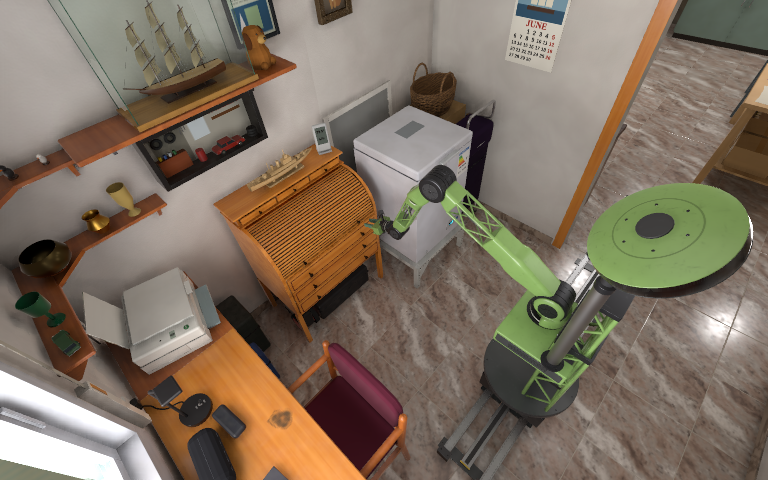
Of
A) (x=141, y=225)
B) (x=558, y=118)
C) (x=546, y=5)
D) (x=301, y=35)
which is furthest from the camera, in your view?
(x=558, y=118)

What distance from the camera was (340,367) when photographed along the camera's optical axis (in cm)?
161.4

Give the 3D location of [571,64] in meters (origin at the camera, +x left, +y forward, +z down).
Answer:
(-1.035, 2.018, -0.968)

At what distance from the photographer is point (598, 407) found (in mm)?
2081

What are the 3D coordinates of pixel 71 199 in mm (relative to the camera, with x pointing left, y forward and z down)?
(1227, 1436, -159)

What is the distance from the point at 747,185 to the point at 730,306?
1444 millimetres

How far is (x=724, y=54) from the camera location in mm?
4768

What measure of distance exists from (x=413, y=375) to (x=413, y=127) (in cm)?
151.9

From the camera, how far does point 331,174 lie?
2.128 metres

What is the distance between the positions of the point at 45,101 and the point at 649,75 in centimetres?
573.7

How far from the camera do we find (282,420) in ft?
4.690

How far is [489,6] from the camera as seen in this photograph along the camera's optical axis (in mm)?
2142

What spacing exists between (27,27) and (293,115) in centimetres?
106.5

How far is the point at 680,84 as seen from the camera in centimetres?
434.2

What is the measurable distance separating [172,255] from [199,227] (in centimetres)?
19.3

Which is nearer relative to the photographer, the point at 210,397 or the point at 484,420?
the point at 210,397

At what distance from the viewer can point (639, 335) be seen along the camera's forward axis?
7.694 ft

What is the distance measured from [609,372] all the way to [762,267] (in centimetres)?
153.9

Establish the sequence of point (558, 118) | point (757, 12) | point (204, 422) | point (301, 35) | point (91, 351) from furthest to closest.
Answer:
1. point (757, 12)
2. point (558, 118)
3. point (301, 35)
4. point (204, 422)
5. point (91, 351)

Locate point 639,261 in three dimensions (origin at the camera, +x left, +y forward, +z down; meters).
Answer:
(-0.595, 0.852, 0.050)

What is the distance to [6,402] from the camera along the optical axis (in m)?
0.909

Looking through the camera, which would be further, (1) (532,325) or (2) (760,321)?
(2) (760,321)
